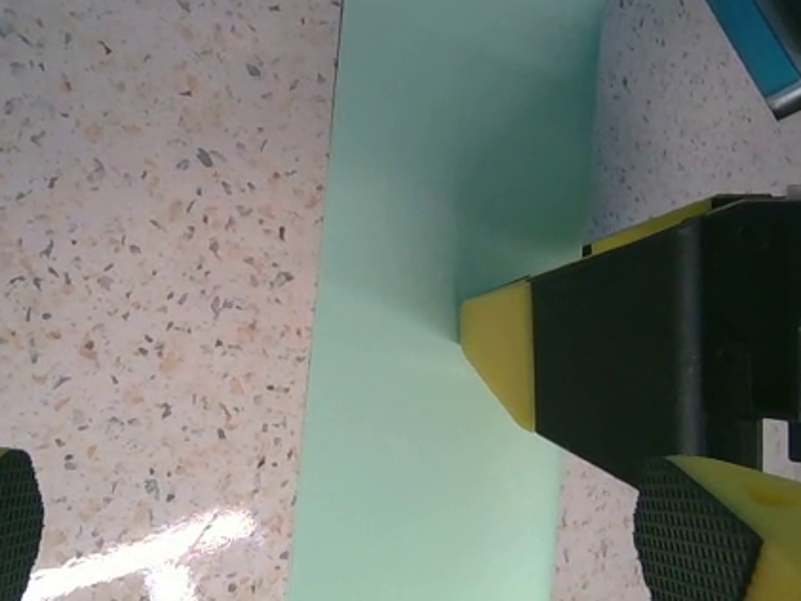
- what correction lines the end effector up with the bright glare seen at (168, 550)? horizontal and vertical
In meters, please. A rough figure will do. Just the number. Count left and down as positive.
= [+0.04, +0.08]
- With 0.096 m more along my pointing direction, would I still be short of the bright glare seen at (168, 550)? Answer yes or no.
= No
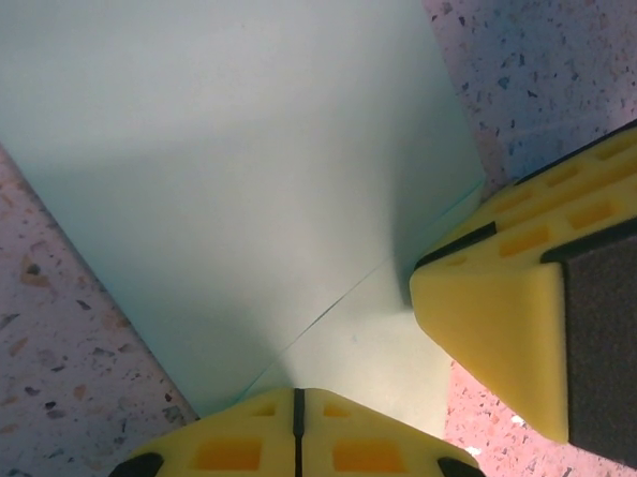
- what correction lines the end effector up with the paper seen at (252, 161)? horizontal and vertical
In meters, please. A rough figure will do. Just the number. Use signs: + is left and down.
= [+0.01, -0.05]
